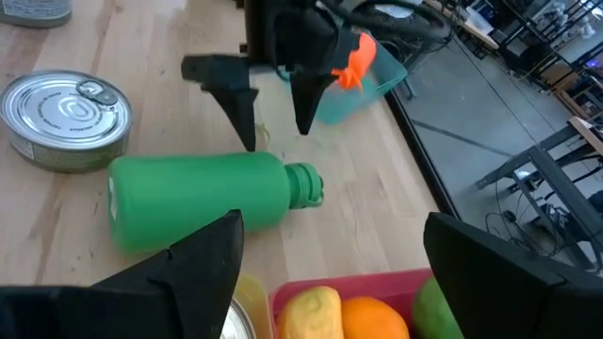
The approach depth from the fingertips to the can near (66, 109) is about 0.147 meters.
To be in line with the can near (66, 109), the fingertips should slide 0.201 meters left.
